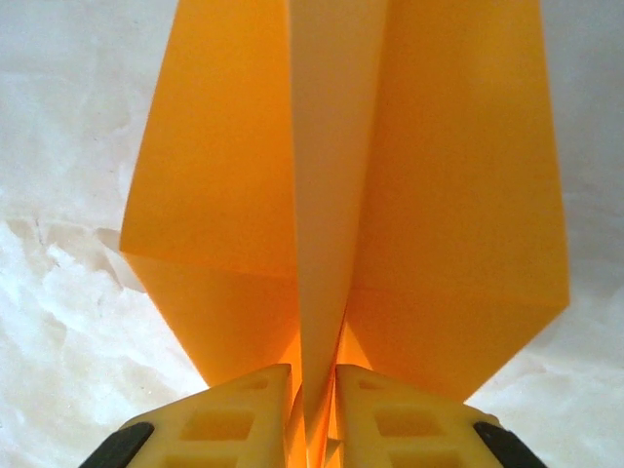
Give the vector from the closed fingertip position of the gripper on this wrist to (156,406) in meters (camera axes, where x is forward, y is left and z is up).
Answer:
(0.048, 0.058, -0.027)

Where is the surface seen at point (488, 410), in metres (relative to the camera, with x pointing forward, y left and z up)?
(0.109, -0.051, -0.050)

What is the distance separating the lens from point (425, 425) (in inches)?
2.73

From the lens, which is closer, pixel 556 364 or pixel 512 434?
pixel 512 434

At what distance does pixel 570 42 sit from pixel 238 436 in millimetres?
103

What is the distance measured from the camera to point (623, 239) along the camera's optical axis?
0.087 metres

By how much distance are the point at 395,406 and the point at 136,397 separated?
0.112 m

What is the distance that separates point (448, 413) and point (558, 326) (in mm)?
50

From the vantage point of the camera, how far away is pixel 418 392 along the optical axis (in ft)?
0.245

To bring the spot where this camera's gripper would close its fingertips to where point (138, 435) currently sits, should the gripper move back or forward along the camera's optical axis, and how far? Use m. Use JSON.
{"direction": "back", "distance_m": 0.033}

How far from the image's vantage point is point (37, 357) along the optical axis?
14.9 centimetres

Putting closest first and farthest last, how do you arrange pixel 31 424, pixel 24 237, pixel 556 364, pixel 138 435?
pixel 138 435 → pixel 556 364 → pixel 24 237 → pixel 31 424

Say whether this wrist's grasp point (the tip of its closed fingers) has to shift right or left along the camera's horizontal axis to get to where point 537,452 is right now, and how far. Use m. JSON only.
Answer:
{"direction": "right", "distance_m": 0.064}

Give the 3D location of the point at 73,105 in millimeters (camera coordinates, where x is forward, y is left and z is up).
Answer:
(111, 70, 39)

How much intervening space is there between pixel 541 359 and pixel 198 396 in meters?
0.087

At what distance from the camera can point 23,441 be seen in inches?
6.61

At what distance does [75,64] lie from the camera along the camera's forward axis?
10.7 centimetres

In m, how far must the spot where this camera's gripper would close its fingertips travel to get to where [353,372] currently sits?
0.014

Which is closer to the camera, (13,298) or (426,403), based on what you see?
(426,403)

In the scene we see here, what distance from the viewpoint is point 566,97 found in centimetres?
8.2

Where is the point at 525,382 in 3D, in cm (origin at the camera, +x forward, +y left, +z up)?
(10.4, -5.8, -4.0)

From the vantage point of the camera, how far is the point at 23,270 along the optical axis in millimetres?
136

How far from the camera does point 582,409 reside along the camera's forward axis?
0.102 m

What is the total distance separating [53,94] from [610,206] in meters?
0.150

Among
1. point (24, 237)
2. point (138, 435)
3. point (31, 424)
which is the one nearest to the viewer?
point (138, 435)

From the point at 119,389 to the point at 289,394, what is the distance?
0.312 ft

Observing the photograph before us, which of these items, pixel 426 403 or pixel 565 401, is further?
pixel 565 401
